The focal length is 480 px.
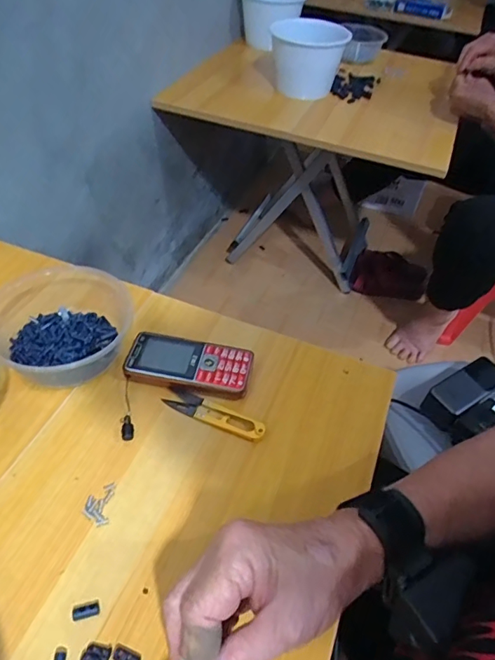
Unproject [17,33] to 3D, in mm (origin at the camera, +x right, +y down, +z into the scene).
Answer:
(-312, -402, 651)

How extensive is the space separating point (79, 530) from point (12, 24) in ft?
2.119

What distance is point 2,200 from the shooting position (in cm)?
70.2

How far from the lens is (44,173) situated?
0.782m

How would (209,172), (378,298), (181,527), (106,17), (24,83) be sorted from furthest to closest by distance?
(209,172), (378,298), (106,17), (24,83), (181,527)

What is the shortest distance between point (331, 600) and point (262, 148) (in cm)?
125.5

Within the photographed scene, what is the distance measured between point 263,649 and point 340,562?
0.064 metres

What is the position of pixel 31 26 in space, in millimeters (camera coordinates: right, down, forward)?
(-300, -423, 668)

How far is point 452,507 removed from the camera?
1.084 feet

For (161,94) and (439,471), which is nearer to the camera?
(439,471)

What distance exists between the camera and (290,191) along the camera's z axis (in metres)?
1.227

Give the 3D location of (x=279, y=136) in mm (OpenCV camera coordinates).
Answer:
(63, -383, 952)

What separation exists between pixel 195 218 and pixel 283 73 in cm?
46.4

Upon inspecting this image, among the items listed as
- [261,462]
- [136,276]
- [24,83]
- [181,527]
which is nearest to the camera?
[181,527]

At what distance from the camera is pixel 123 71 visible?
90.3cm

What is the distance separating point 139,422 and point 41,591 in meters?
0.155

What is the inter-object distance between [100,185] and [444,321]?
84.1 centimetres

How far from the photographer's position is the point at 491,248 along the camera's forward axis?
0.937 metres

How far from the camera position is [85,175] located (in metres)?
0.887

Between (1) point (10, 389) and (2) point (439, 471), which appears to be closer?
(2) point (439, 471)

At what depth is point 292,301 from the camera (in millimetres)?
1377

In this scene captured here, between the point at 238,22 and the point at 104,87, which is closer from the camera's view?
the point at 104,87

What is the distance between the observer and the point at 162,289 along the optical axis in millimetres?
1332
